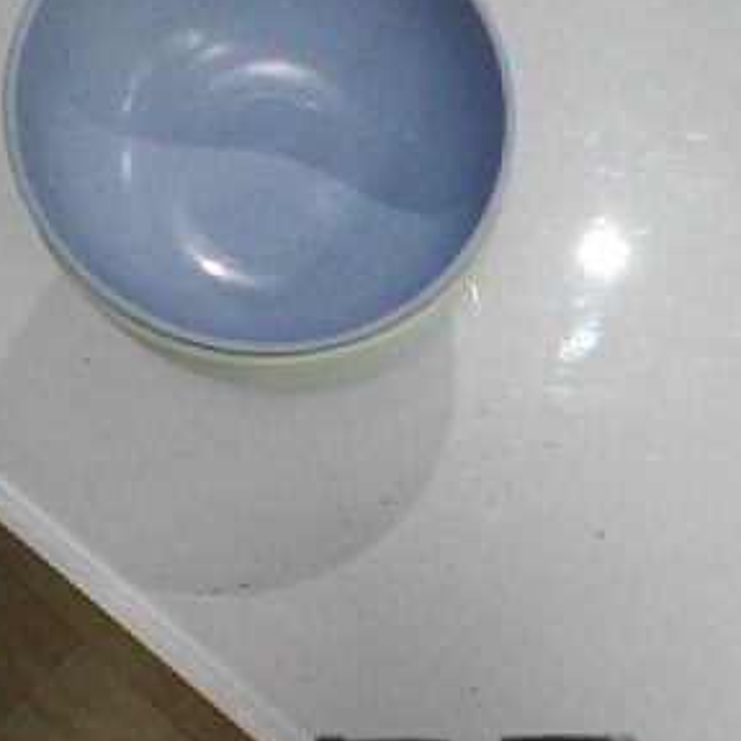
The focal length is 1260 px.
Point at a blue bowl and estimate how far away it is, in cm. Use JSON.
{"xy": [258, 117], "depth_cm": 39.3}
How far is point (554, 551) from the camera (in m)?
0.38
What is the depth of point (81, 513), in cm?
37.4
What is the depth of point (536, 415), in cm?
39.3
